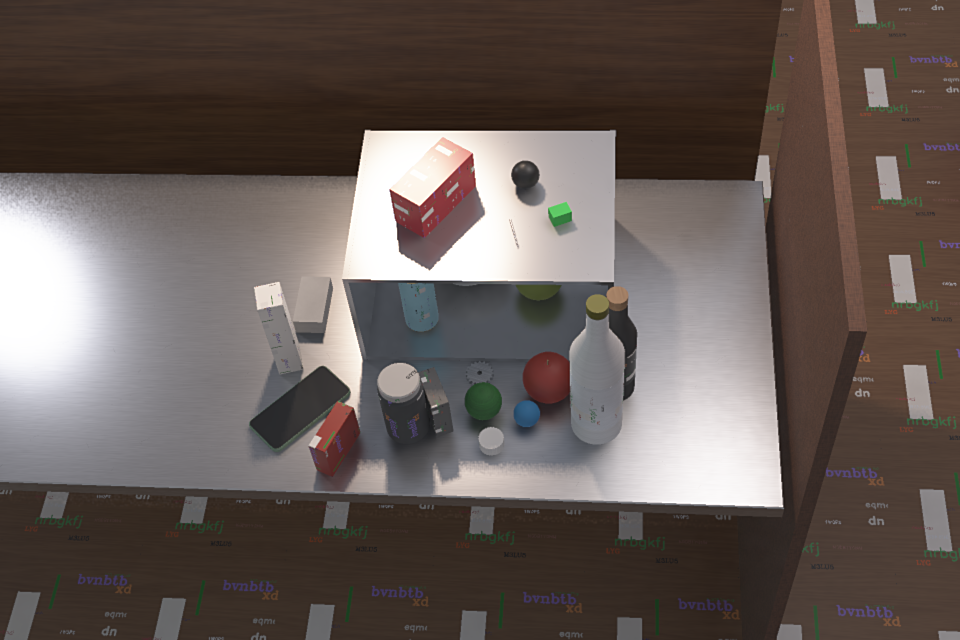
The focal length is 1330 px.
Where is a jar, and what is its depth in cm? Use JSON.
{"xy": [403, 403], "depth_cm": 189.2}
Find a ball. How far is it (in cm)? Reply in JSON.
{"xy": [525, 174], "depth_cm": 195.3}
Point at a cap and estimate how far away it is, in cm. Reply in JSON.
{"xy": [491, 441], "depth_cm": 195.5}
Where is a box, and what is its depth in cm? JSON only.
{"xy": [278, 327], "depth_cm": 197.6}
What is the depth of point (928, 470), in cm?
278.2
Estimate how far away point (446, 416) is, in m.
1.95
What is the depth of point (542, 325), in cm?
208.4
